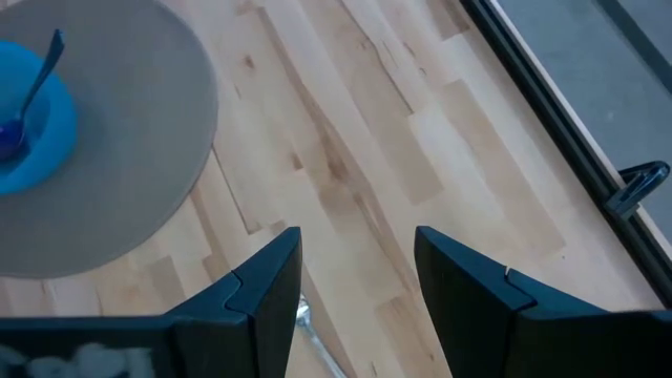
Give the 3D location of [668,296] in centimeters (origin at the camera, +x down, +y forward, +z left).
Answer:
(11.2, 34.2, -33.8)

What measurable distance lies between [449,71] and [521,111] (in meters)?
0.096

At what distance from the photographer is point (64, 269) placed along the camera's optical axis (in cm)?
37.3

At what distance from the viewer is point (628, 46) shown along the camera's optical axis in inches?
54.49

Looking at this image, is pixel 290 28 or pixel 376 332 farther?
pixel 290 28

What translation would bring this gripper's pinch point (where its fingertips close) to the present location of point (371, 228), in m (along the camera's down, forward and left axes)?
(0.028, 0.266, -0.030)

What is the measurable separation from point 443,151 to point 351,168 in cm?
10.8

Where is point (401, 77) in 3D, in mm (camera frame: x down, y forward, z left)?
(-132, 414, -82)

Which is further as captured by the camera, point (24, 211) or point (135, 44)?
point (135, 44)

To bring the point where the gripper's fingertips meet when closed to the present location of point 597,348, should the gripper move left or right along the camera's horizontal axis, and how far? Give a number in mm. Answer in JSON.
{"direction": "right", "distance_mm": 23}

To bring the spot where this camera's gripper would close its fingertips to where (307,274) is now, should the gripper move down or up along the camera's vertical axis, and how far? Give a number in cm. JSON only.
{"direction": "down", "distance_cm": 7.6}

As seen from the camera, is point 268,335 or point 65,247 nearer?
point 268,335

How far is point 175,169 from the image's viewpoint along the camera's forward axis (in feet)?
1.296

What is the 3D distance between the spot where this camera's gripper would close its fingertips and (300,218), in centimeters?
27.6

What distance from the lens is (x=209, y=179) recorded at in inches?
15.49

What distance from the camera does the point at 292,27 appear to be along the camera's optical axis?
43.3cm

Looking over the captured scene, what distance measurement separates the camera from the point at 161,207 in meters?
0.386

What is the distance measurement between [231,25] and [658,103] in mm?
1669

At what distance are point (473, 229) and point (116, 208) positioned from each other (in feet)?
1.318

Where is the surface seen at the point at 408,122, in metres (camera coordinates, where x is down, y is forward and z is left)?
(-0.075, 0.401, -0.088)

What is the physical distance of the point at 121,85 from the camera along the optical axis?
1.386 ft

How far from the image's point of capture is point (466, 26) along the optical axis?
0.426 m

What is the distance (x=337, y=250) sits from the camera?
371 mm

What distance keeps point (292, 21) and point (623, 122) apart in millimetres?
1471

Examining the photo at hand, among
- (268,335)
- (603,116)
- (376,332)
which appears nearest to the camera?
(268,335)

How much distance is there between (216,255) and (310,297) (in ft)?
0.368

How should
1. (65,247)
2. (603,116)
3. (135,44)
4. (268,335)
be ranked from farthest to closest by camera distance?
(603,116)
(135,44)
(65,247)
(268,335)
